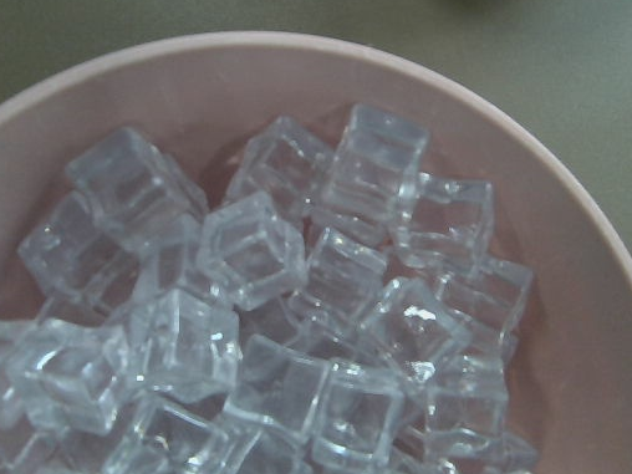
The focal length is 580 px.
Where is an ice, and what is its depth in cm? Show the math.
Position in the image: (251, 253)
Endpoints: (228, 205), (272, 298)
Apparent size = √((272 − 228)² + (298 − 205)²) = 103 px
Actual size ≈ 2.8 cm
Distance = focal length × actual size ÷ apparent size = 580 × 2.8 ÷ 103 = 15.8 cm
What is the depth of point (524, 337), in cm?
18.0
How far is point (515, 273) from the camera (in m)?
0.169
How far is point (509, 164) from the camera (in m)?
0.150
